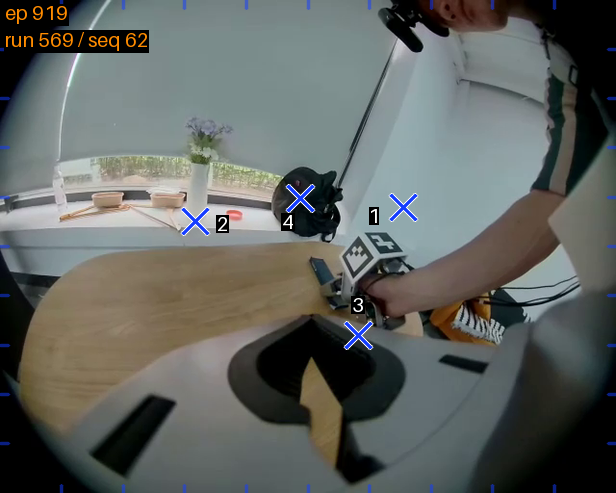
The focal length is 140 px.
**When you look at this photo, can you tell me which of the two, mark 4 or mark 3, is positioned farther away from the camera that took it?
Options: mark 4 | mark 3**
mark 4

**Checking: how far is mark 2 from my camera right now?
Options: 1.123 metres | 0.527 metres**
0.527 metres

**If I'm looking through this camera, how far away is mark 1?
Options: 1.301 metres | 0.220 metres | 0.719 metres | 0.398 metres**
1.301 metres

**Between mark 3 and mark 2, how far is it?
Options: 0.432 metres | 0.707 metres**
0.707 metres

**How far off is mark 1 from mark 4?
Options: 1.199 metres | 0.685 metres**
1.199 metres

